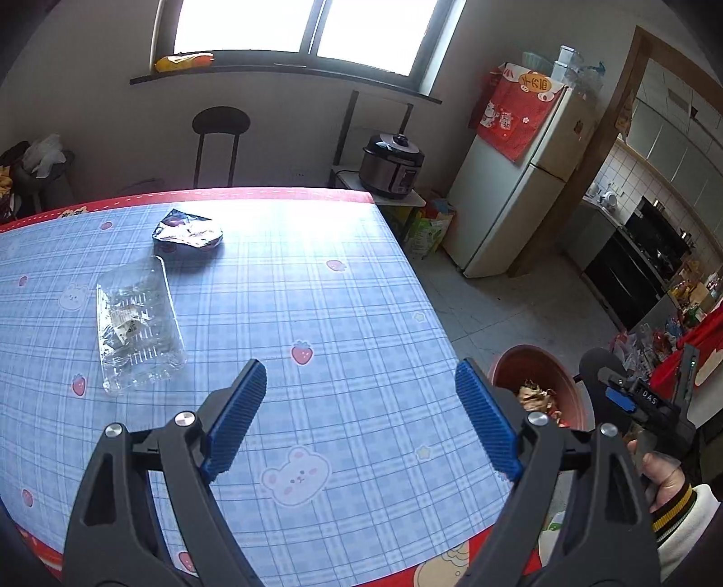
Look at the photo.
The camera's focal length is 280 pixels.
Question: Does the camera see pixel (440, 172) from a shorter distance than the desk at (316, 294)? (yes/no)
Answer: no

Question: Depth order question: does pixel (574, 305) come after pixel (252, 271) going away from the camera? (yes/no)
Answer: yes

Question: Give me the range from the camera to pixel (405, 70). A rough figure will do.
Answer: approximately 124 cm

Question: I want to know how far the desk at (316, 294) is from pixel (252, 271). A rough figure will do.
Answer: approximately 10 cm

